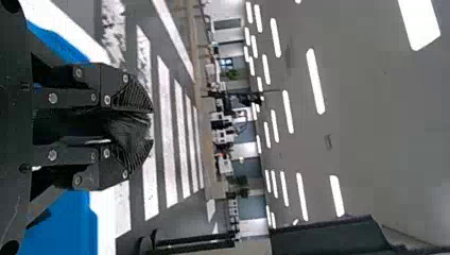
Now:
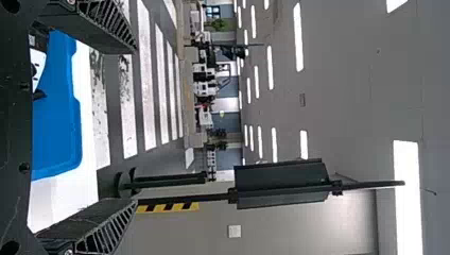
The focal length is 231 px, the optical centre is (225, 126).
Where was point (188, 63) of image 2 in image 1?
[205, 112]
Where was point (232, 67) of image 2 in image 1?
[248, 113]
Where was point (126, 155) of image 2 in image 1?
[148, 216]
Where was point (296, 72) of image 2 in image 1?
[317, 115]
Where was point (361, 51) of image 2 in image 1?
[389, 90]
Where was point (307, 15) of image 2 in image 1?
[322, 59]
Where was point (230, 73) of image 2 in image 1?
[247, 119]
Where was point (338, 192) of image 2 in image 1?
out of view
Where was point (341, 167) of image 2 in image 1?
[385, 218]
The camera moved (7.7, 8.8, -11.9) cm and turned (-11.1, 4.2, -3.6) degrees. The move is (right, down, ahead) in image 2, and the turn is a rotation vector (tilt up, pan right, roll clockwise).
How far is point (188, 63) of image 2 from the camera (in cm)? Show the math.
In image 1: (205, 112)
Lens distortion: small
Corrected for the turn = (205, 112) rotated by (11.1, -4.2, 3.6) degrees = (189, 64)
Parallax in x = 189 − 188 = 1 px, too small to triangulate
Depth ≈ 711.9 cm
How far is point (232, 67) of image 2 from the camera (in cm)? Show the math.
In image 1: (248, 113)
Lens distortion: small
Corrected for the turn = (248, 113) rotated by (11.1, -4.2, 3.6) degrees = (234, 68)
Parallax in x = 234 − 232 = 2 px, too small to triangulate
Depth ≈ 1179.7 cm
